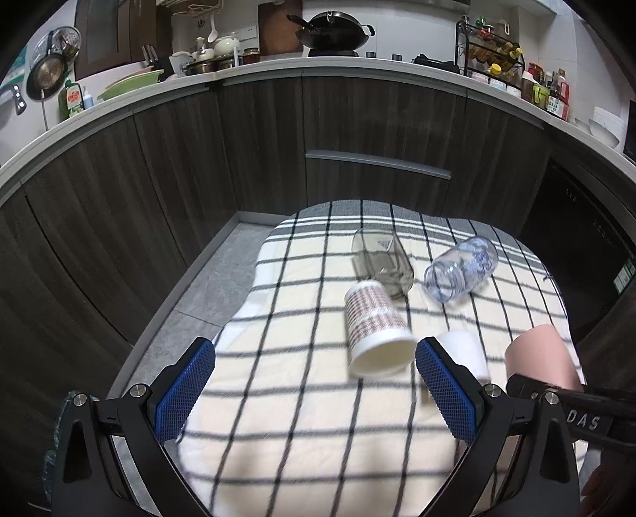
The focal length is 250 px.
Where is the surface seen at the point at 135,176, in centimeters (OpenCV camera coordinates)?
(-56.2, -29.2, 56.9)

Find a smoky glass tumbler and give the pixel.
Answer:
(382, 265)

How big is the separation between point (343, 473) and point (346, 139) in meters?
0.977

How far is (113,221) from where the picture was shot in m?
0.530

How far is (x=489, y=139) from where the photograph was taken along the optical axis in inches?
25.44

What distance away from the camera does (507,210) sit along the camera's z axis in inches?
31.50

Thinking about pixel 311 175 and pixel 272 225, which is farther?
pixel 272 225

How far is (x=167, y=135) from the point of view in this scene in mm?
642

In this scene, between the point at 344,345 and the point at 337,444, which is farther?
the point at 344,345

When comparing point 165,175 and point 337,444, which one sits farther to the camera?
point 165,175

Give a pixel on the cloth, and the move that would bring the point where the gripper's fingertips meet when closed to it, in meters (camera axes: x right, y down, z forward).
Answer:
(278, 390), offset (-0.039, 0.095, 0.108)

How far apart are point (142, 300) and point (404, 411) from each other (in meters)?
0.861

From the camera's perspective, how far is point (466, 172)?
2.544 ft

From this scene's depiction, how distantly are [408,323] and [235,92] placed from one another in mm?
1047

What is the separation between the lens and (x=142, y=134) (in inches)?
21.02

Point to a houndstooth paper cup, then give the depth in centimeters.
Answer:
[376, 328], 22.1 centimeters

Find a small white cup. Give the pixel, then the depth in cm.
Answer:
(463, 352), 19.8 cm

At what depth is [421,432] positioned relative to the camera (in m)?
0.196

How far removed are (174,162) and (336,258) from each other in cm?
74.3

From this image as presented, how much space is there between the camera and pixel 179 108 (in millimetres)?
639

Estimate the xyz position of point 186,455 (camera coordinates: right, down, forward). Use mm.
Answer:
(-136, 197, 174)
